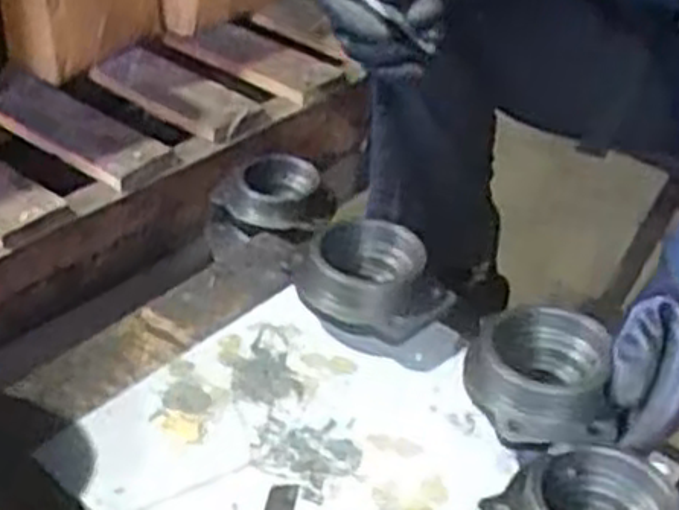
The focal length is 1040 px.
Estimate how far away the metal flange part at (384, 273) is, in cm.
77.5
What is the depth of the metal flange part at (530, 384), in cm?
68.6
